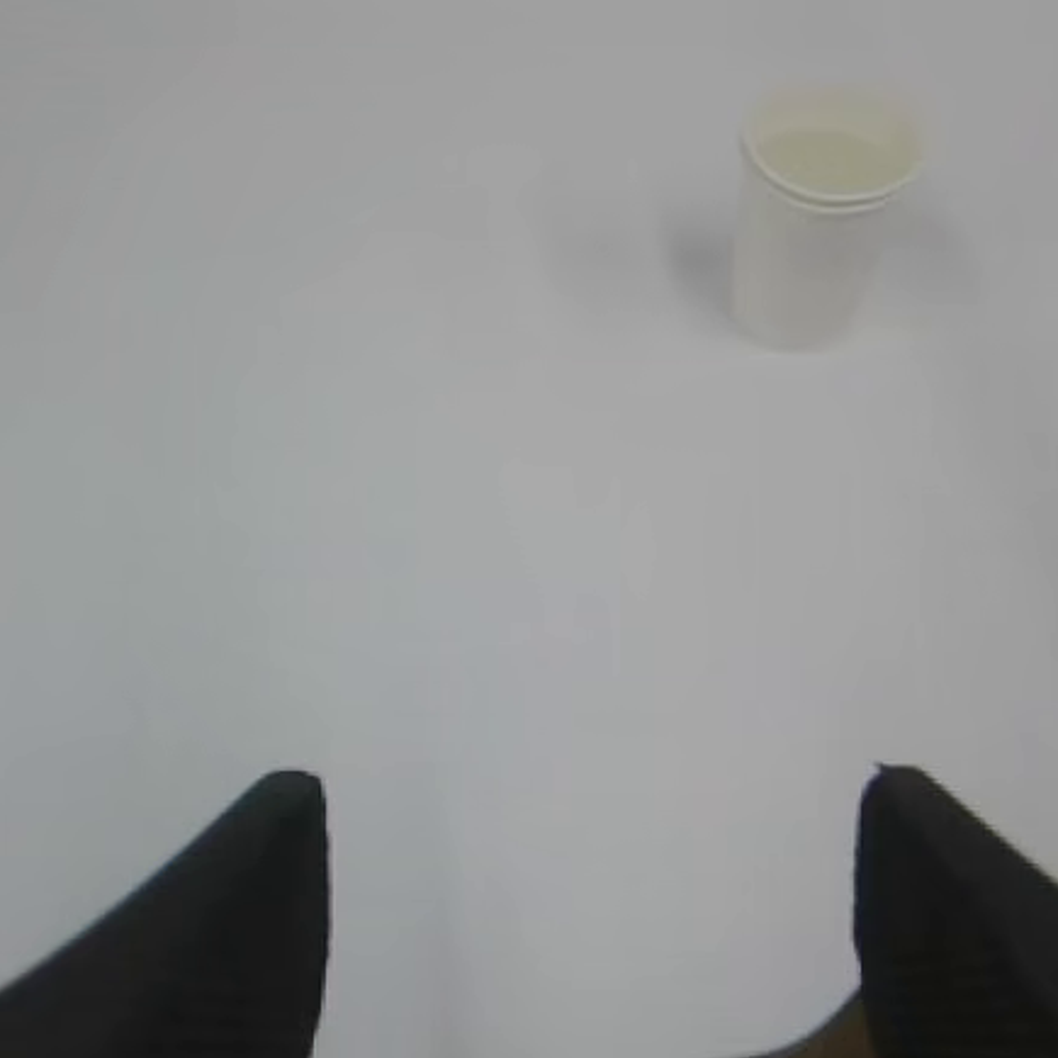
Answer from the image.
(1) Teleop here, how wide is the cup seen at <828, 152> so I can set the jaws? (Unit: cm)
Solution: approximately 5.8 cm
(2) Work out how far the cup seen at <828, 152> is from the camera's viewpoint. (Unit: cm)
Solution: approximately 47.2 cm
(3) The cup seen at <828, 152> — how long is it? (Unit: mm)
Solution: approximately 98 mm
